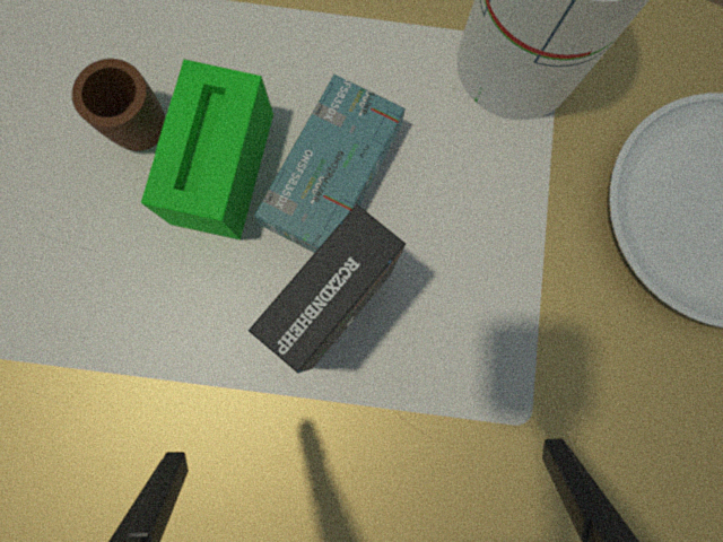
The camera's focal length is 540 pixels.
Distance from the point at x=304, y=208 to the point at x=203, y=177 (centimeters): 5
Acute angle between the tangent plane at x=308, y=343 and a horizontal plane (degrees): 0
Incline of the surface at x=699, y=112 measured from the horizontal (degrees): 35
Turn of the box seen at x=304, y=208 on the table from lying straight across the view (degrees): 63
